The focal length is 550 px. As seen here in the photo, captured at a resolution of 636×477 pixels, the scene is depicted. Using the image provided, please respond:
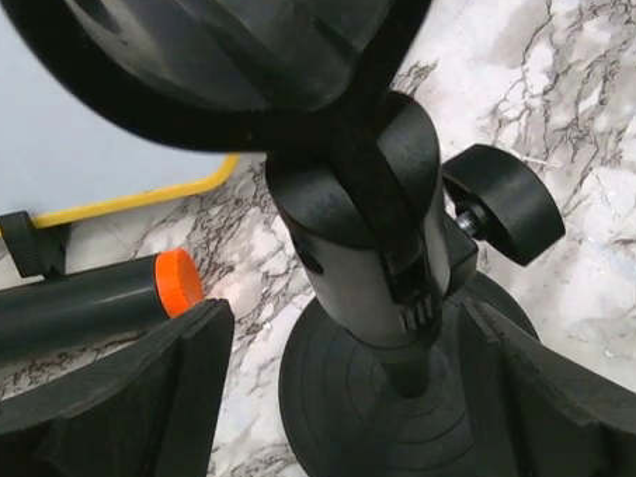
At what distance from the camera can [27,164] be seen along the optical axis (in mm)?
259

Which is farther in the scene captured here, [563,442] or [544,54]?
[544,54]

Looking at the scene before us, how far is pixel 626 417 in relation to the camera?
0.224ft

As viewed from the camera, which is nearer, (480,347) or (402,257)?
(402,257)

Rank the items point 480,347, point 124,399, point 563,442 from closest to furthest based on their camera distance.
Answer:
1. point 563,442
2. point 124,399
3. point 480,347

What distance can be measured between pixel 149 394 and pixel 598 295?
20.4 cm

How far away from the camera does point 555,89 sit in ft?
0.902

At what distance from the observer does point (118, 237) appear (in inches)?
11.51

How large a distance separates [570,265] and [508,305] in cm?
3.7

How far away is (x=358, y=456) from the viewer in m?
0.211

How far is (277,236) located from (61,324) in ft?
0.338

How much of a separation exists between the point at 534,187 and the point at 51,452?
0.298 feet

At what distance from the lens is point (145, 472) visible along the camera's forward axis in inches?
3.73

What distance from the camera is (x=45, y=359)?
10.79 inches

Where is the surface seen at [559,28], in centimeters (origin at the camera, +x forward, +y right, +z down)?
(28.8, 13.1, -11.4)

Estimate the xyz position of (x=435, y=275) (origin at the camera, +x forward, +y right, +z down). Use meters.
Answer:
(0.095, 0.021, 0.007)

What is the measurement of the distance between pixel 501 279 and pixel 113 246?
0.194 m

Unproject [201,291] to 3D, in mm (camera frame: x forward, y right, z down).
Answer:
(270, -55, 25)

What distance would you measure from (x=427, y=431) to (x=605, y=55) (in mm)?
214

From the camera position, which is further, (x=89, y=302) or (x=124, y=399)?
(x=89, y=302)

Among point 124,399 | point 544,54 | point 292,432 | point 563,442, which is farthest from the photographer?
point 544,54

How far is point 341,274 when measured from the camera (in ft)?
0.289

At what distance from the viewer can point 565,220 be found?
0.812 ft
